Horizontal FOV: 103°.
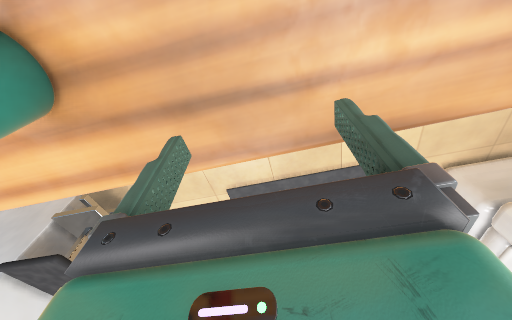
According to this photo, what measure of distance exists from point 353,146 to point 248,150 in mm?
116

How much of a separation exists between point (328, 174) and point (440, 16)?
1282 mm

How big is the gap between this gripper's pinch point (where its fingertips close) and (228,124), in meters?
0.052

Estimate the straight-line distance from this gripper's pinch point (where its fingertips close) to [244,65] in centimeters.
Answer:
5.6

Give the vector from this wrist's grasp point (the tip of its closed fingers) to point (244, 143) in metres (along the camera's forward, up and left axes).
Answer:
(0.056, -0.005, 0.012)

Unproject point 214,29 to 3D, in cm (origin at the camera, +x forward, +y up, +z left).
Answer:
(14.8, 9.4, 3.0)

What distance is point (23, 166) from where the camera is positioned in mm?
225

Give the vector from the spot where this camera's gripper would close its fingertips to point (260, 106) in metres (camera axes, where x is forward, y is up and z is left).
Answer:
(0.033, 0.026, -0.004)

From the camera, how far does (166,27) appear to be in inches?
5.81

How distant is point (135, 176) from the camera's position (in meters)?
0.234

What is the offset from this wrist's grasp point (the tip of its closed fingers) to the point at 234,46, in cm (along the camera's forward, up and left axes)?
(0.4, 6.4, 1.7)

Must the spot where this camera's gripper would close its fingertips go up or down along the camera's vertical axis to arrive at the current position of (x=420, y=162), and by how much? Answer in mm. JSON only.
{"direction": "down", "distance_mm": 23}

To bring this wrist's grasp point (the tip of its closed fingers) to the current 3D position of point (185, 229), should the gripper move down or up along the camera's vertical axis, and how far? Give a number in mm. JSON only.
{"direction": "down", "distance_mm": 43}

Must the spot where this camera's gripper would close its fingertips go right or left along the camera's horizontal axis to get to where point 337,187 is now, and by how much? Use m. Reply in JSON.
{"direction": "right", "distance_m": 0.024}

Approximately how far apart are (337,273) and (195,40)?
169 millimetres

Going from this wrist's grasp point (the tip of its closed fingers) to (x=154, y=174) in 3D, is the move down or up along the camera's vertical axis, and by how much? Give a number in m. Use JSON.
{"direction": "down", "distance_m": 0.030}

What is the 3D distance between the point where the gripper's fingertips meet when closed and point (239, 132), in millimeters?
52

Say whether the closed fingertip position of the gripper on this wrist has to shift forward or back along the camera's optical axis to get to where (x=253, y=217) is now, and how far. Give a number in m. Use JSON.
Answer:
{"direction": "back", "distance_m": 0.090}

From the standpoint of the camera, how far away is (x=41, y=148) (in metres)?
0.210

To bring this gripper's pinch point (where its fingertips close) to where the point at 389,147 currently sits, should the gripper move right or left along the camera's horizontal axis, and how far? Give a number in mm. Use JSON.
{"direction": "right", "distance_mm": 57}
